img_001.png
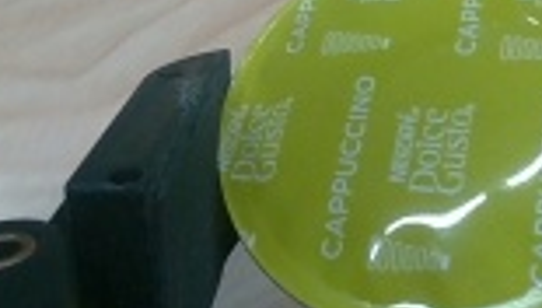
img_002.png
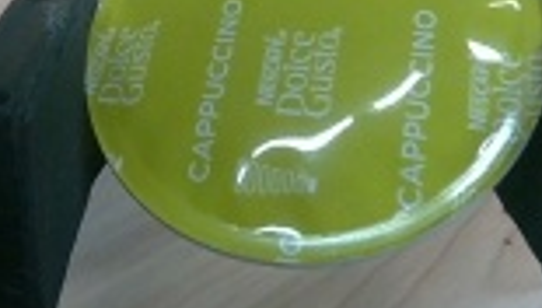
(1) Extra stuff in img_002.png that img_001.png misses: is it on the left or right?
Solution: right
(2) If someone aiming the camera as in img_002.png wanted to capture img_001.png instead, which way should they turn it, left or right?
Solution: left
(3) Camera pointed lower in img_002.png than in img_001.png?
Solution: yes
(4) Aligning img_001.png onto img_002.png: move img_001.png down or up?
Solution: up
